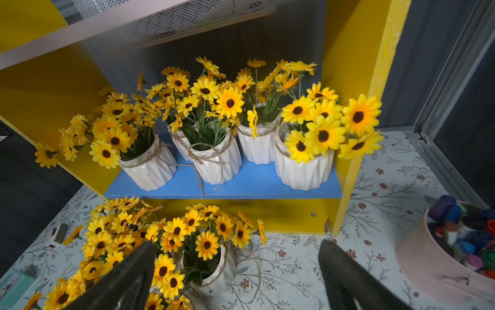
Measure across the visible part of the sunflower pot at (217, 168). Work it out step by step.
Physical span ≈ 8.3 cm
Edges: (197, 169), (239, 150)
Apparent span = sqrt((239 - 197)^2 + (169 - 150)^2) = 46 px
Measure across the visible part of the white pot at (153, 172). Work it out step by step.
Physical span ≈ 7.7 cm
Edges: (141, 154), (164, 185)
Apparent span = sqrt((164 - 141)^2 + (185 - 154)^2) = 39 px
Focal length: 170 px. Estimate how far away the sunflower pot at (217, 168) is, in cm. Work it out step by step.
Depth = focal length * physical span / apparent span = 170 * 8.3 / 46 = 30.7 cm
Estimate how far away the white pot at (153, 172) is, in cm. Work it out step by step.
Depth = focal length * physical span / apparent span = 170 * 7.7 / 39 = 33.6 cm
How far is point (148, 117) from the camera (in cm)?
32.2
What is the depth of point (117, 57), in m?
0.555
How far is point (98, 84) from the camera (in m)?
0.409
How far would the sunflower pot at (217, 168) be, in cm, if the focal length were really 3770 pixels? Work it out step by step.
Depth = focal length * physical span / apparent span = 3770 * 8.3 / 46 = 680.2 cm
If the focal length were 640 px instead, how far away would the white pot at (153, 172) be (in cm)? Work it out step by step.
Depth = focal length * physical span / apparent span = 640 * 7.7 / 39 = 126.4 cm
